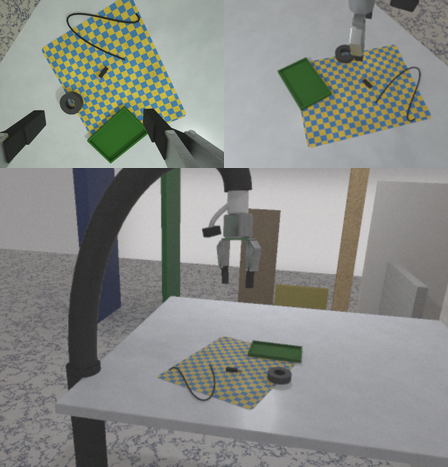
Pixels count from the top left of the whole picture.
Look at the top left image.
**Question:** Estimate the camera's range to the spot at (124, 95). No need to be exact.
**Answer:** 376 millimeters

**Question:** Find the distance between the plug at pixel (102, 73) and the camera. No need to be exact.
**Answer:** 362 millimeters

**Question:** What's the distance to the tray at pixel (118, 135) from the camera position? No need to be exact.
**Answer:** 398 millimeters

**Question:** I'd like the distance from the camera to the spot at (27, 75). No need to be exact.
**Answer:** 402 millimeters

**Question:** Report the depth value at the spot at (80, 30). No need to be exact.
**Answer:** 358 millimeters

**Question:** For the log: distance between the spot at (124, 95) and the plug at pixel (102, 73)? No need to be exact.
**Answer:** 90 millimeters

